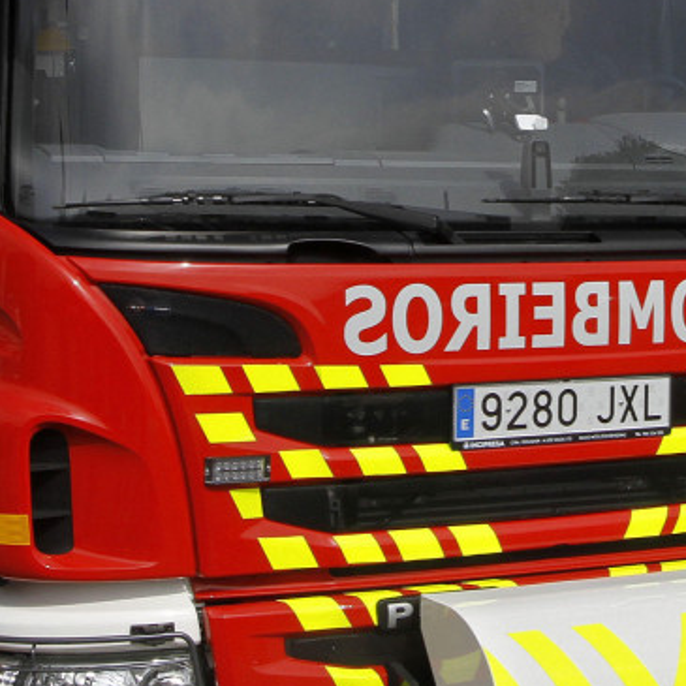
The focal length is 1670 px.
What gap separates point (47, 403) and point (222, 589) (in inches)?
17.9

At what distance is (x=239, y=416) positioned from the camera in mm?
2958

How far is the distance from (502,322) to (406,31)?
0.62m

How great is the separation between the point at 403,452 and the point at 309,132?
62 centimetres

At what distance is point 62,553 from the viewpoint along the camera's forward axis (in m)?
2.90

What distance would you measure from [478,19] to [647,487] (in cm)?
100

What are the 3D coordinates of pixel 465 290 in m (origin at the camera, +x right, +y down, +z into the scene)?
(0.23, -0.10, 3.10)

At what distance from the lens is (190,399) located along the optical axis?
2.92 m

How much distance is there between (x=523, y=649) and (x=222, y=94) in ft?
3.73

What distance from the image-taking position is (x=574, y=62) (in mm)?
3403

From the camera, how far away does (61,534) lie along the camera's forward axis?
2901 mm

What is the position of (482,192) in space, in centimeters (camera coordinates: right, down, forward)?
(27, -29, 321)

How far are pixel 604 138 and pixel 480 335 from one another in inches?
21.9

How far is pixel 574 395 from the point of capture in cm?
322

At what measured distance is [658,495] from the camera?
10.9ft

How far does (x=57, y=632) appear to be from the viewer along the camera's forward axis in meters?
2.88

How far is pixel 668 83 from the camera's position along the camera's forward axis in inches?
138

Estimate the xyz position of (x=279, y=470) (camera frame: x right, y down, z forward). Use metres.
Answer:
(-0.11, 0.22, 3.00)
